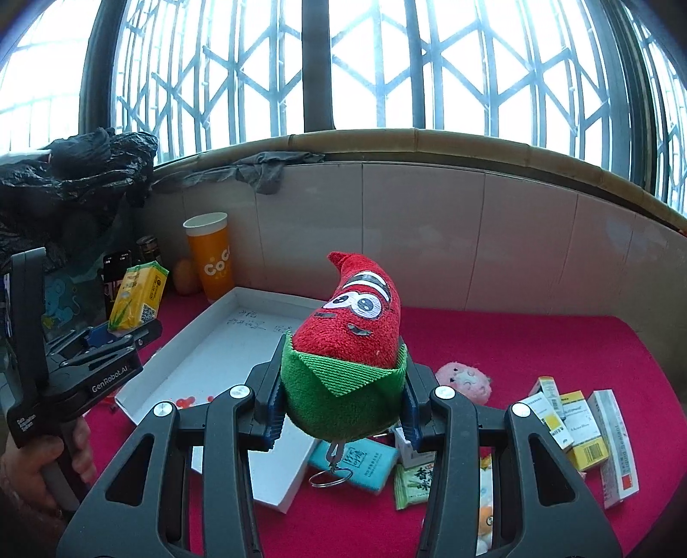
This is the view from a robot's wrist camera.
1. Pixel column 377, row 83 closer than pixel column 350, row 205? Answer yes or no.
no
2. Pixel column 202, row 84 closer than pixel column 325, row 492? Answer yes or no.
no
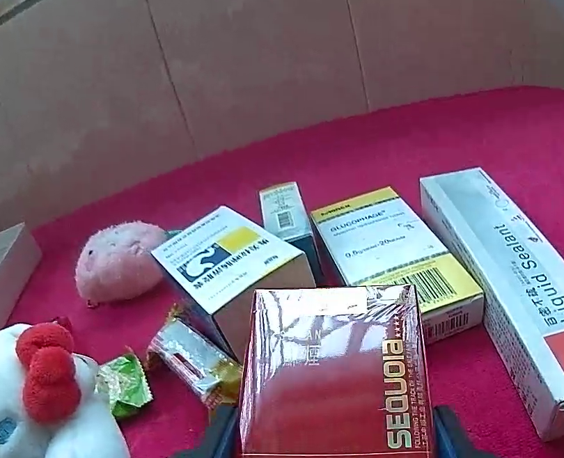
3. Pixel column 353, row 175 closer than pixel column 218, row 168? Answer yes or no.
yes
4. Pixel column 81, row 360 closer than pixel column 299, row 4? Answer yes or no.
yes
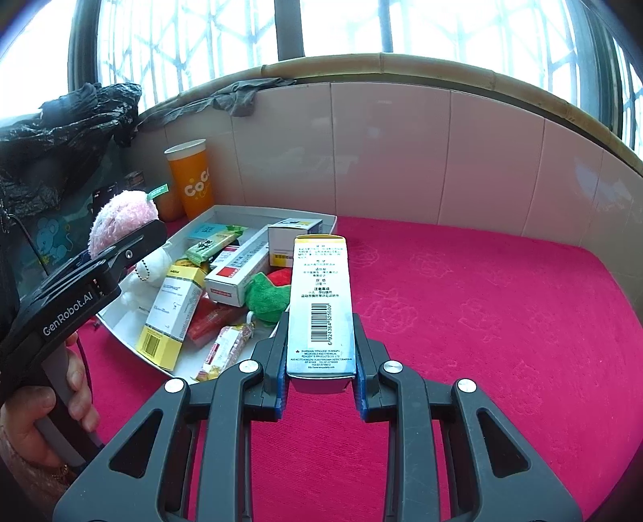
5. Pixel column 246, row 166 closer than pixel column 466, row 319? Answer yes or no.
no
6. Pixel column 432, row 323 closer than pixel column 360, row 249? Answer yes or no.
yes
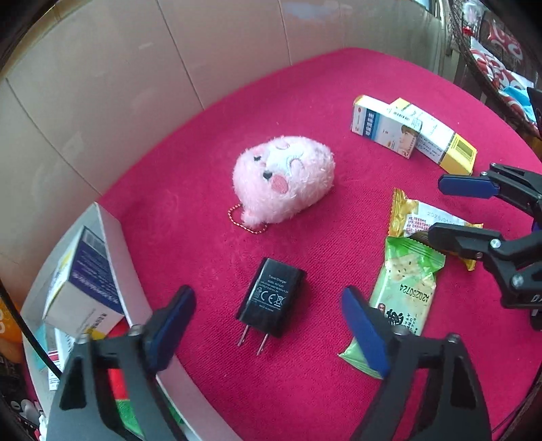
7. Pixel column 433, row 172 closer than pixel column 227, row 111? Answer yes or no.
yes
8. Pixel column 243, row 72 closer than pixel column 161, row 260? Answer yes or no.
no
